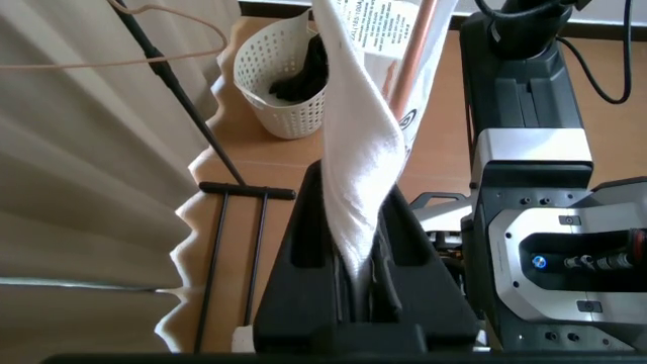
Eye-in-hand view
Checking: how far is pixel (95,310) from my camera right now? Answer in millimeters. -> 780 millimeters.
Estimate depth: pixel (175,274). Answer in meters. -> 1.216 meters.
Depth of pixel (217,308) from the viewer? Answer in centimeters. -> 123.3 centimeters.
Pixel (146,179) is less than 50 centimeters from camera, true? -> No.
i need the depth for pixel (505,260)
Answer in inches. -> 16.8 inches.
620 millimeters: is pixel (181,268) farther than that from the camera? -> Yes.
